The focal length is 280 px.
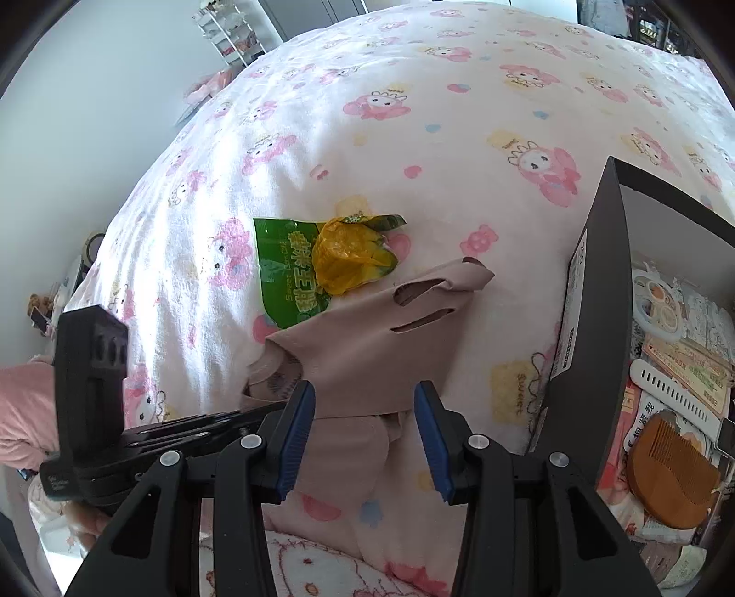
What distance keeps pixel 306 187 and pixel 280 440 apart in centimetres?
26.2

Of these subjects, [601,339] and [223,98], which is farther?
[223,98]

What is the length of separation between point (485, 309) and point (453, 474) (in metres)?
0.14

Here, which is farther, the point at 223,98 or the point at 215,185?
the point at 223,98

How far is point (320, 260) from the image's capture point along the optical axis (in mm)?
223

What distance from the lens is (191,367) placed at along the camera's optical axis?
0.24 metres

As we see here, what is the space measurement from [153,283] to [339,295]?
260 millimetres

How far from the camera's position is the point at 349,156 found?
271 mm

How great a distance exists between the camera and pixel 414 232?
0.22m

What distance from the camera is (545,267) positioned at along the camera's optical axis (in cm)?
17.9

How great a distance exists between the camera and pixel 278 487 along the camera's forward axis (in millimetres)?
63

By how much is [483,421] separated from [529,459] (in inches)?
3.90

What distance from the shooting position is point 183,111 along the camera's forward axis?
1338 millimetres

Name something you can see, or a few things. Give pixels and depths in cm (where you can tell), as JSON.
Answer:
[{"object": "bedspread", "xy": [413, 115], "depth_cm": 26.7}, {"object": "wooden comb", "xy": [670, 478]}, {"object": "green corn packet", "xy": [321, 261], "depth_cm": 22.3}, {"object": "white strap", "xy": [675, 394]}, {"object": "black box", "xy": [592, 321], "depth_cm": 10.6}]

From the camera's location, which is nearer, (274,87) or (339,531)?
(339,531)

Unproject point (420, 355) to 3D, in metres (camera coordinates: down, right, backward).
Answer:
(0.026, 0.035, -0.174)

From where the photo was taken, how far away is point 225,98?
52.6 centimetres

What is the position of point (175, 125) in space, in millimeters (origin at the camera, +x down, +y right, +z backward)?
(-1359, -1350, -1355)
